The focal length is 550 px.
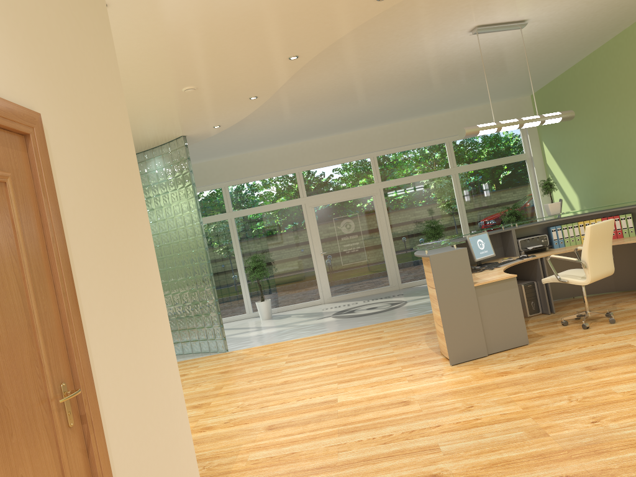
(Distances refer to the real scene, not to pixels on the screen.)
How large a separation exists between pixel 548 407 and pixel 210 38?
400 cm

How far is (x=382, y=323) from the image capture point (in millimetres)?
8167

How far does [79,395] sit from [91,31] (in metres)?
1.84

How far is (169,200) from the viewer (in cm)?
875

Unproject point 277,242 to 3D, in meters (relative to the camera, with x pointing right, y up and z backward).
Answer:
(-0.87, -0.09, -11.95)

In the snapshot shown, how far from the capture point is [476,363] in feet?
17.0

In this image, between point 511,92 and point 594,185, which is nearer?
point 594,185

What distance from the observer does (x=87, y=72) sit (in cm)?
265

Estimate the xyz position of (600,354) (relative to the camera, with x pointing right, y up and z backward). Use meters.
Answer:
(2.42, -0.99, -4.70)

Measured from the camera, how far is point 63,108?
231cm

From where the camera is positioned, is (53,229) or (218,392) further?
(218,392)

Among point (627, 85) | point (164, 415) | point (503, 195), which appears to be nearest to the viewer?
point (164, 415)

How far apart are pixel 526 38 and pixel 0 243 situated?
7.26m

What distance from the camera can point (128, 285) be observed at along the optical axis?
104 inches

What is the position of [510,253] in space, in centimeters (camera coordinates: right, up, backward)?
(251, -19, -719)

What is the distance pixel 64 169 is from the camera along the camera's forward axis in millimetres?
2222

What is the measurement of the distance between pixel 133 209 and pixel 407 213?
9.42 meters

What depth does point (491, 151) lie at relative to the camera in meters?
11.8

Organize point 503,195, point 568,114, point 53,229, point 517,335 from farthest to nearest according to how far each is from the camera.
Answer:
point 503,195 > point 568,114 > point 517,335 > point 53,229

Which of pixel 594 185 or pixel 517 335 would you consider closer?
pixel 517 335

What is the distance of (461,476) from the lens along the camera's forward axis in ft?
10.1

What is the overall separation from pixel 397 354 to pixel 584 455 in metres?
3.14

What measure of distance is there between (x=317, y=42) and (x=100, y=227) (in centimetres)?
369
